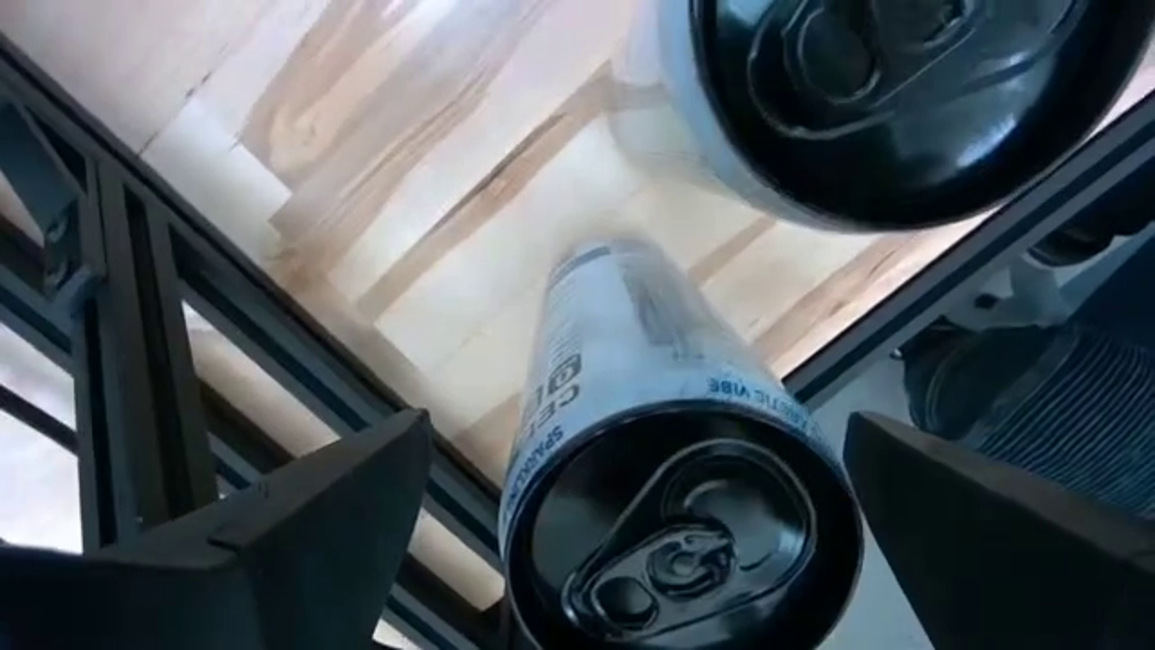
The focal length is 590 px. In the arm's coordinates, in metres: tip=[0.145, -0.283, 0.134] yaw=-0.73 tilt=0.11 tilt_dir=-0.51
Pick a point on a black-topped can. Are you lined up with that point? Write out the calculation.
Black-topped can: pixel (677, 540)
Where the gripper would land: (637, 432)
Offset right in the picture ~ 0.002 m
Offset up in the picture ~ -0.006 m
Picture right, in the arm's axes = (cos(yaw), sin(yaw)) = (cos(-0.73), sin(-0.73)) = (0.745, -0.667)
Picture up, in the arm's axes = (-sin(yaw), cos(yaw)) = (0.667, 0.745)
Move = offset right * picture right + offset up * picture up = 0.002 * (0.745, -0.667) + (-0.006) * (0.667, 0.745) = (-0.003, -0.006) m
Goal = tip + move = (0.145, -0.283) + (-0.003, -0.006) = (0.142, -0.289) m
Length of the move = sqrt((-0.003)**2 + (-0.006)**2) = 0.007 m
Lined up (within 0.02 m)? 0.007 < 0.02, so yes
